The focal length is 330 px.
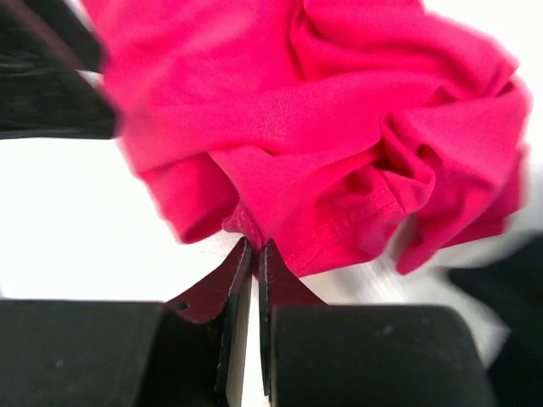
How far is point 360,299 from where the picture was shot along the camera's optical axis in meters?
0.218

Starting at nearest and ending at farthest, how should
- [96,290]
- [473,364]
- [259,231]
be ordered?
[473,364], [259,231], [96,290]

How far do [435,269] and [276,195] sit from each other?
0.445 ft

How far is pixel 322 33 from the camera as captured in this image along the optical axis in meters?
0.189

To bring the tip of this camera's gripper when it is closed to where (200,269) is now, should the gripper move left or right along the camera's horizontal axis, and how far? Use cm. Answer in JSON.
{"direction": "left", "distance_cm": 4.1}

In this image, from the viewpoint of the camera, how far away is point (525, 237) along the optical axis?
215 mm

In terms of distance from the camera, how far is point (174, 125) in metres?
0.161

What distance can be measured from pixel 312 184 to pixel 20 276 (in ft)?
0.690

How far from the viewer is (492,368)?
211mm

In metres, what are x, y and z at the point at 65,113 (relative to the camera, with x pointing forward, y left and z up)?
(0.114, 0.071, 0.033)

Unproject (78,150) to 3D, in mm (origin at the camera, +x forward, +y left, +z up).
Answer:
(223, 131, 39)

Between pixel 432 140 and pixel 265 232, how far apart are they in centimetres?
8.7

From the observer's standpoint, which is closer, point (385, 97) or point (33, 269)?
point (385, 97)

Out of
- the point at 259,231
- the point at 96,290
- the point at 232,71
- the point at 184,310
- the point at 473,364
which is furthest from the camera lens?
the point at 96,290

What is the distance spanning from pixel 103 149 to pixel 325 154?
155 millimetres

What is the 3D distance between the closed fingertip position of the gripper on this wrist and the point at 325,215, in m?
0.040

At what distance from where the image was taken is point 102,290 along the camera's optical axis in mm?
223

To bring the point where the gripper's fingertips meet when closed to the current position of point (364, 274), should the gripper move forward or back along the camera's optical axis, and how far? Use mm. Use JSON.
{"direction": "forward", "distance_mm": 69}

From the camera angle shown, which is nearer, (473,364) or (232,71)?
(473,364)

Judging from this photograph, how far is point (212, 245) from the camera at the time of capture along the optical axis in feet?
0.724

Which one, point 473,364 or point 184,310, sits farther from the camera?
point 184,310

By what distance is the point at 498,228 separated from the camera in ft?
0.652

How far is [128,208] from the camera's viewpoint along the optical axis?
0.222 meters

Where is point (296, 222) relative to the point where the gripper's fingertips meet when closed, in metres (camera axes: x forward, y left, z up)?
(0.012, -0.018, 0.010)

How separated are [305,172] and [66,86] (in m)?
0.096

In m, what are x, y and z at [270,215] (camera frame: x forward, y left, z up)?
(0.143, 0.001, -0.003)

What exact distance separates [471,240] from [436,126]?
0.273 feet
